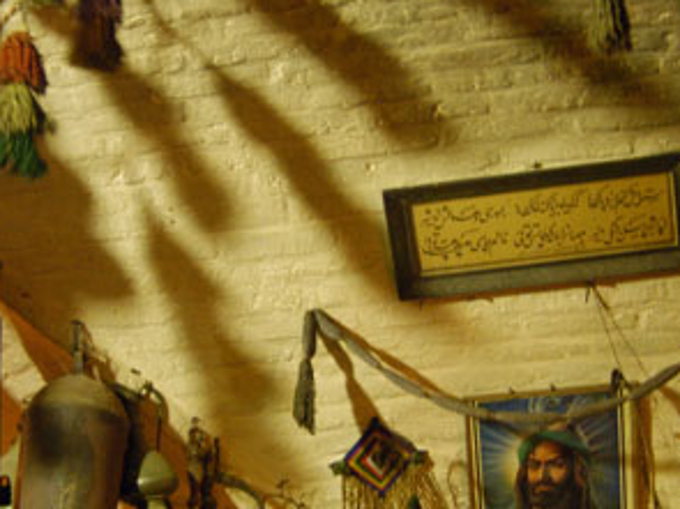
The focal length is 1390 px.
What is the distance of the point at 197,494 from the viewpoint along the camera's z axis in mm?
4132

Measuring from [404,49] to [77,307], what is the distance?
4.19ft

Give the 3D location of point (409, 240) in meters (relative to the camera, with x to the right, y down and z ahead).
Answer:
(0.21, -0.04, 4.29)

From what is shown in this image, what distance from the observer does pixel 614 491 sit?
4513 millimetres

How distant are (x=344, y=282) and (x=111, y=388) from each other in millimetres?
850

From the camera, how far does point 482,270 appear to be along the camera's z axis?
14.2ft

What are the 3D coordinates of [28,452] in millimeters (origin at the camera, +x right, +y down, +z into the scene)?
(-791, 506, 3490)

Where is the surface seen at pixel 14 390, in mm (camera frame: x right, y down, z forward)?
(-1026, 431, 4332)

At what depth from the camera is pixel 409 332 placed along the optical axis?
4.39m

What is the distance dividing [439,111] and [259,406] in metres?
1.08

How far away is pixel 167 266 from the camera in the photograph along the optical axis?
430cm

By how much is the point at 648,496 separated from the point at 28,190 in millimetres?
2176

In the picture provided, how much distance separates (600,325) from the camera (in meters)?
4.39

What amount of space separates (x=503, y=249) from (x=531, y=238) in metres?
0.09

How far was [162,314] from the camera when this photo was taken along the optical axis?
14.2 feet

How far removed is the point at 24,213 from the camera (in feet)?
13.8

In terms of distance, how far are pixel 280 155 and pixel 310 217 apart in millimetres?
213

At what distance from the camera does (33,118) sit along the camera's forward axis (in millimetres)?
3381
